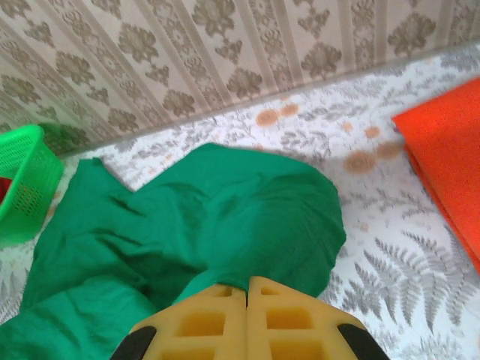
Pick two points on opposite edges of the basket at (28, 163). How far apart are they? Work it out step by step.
Physical span ≈ 23.0 cm
Edge pixels: (31, 125), (31, 238)
Span in the image = 238 - 125 = 113 px
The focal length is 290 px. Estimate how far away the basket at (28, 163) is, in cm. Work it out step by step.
Distance from the camera = focal length * physical span / span in the image = 290 * 23.0 / 113 = 59.0 cm
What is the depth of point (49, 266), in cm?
47.2
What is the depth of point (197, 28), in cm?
46.2
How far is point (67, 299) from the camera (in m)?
0.319
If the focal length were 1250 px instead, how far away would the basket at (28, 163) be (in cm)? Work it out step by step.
Distance from the camera = focal length * physical span / span in the image = 1250 * 23.0 / 113 = 254.4 cm
